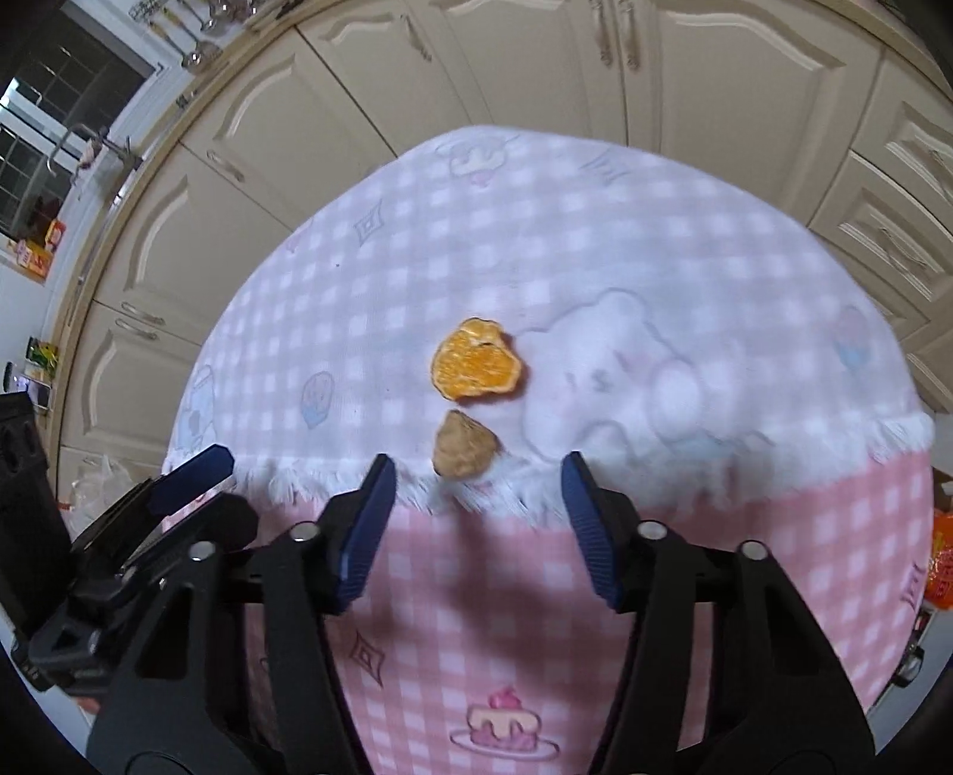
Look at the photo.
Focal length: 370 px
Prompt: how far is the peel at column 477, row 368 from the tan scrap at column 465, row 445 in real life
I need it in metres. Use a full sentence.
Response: The distance separating the tan scrap at column 465, row 445 and the peel at column 477, row 368 is roughly 0.032 metres.

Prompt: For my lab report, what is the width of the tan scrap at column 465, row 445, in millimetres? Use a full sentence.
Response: The true width of the tan scrap at column 465, row 445 is 25 millimetres.

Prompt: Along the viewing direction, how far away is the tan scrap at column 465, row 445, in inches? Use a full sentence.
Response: The tan scrap at column 465, row 445 sits 5.4 inches from the camera.

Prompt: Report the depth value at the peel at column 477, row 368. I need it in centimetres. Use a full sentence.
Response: Seen from the camera, the peel at column 477, row 368 lies at a depth of 15.1 centimetres.

